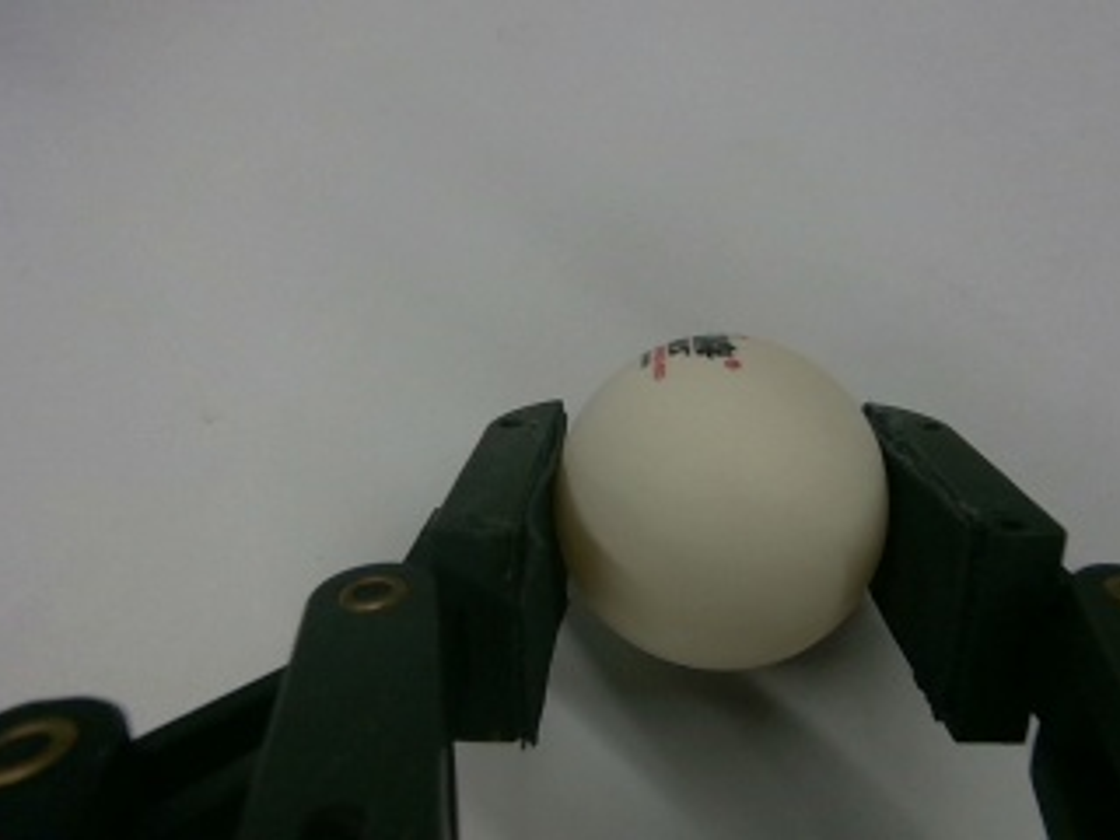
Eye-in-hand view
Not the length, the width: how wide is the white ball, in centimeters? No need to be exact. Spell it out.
three centimetres
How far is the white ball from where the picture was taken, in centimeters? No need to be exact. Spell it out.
seven centimetres
